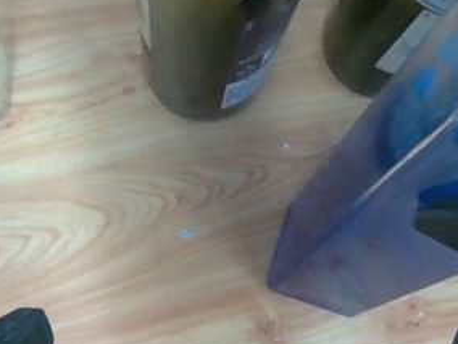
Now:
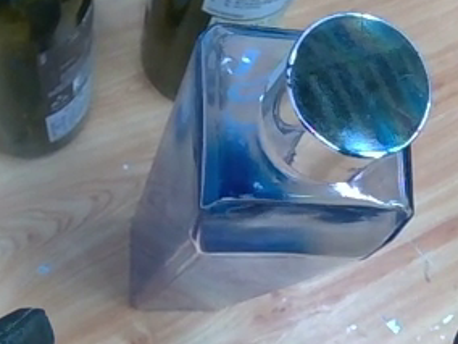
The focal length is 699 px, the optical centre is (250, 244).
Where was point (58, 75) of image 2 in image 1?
[256, 44]
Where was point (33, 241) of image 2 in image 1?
[181, 203]
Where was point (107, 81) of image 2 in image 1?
[285, 56]
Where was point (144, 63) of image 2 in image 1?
[324, 44]
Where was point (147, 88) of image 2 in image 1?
[322, 69]
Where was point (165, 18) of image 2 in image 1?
[363, 4]
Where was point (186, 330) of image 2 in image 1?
[314, 324]
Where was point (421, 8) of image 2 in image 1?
out of view
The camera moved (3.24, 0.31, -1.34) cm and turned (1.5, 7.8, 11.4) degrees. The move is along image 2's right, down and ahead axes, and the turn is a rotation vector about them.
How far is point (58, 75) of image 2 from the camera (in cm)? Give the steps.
In image 1: (256, 44)
Lens distortion: small
Without the rotation = (256, 44) rotated by (-1.5, -7.8, -11.4) degrees = (123, 74)
Shift in x = 123 - 58 = 65 px
Pixels from centre = 123 - 250 = -127 px
Depth = (focal length × move right - pixels from centre × move ahead) / shift = (699 × 3.24 - (-127) × (-1.34)) / 65 = (2264.76 - 170.18) / 65 = 2094.58 / 65 = 32.2 cm
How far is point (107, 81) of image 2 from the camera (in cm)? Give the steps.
In image 1: (285, 56)
Lens distortion: small
Without the rotation = (285, 56) rotated by (-1.5, -7.8, -11.4) degrees = (154, 81)
Shift in x = 154 - 107 = 47 px
Pixels from centre = 154 - 250 = -96 px
Depth = (focal length × move right - pixels from centre × move ahead) / shift = (699 × 3.24 - (-96) × (-1.34)) / 47 = (2264.76 - 128.64) / 47 = 2136.12 / 47 = 45.4 cm
